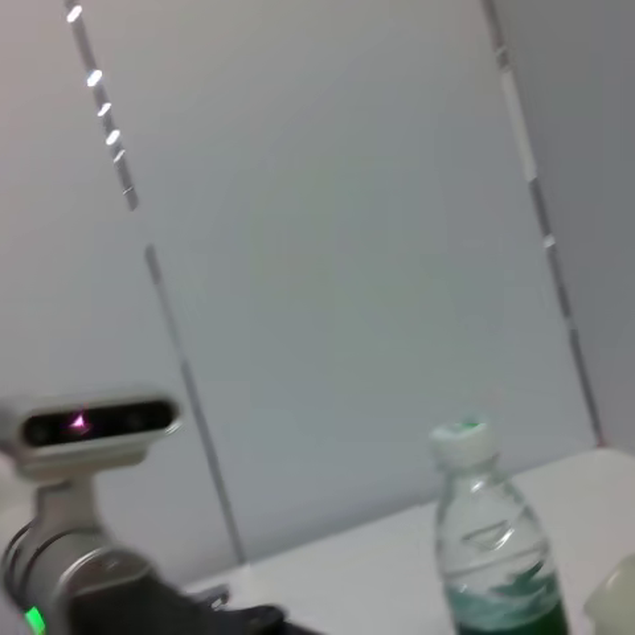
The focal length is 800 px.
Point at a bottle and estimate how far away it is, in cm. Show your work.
Location: (491, 548)
Edge pixels: (436, 544), (538, 523)
Size in pixels = sqrt((538 - 436)^2 + (544 - 523)^2) = 104 px
True size: about 5.4 cm
Distance from the camera = focal length * true size / size in pixels = 800 * 5.4 / 104 = 41.5 cm
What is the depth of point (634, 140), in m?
0.69
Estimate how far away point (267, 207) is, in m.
0.81
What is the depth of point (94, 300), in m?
0.78
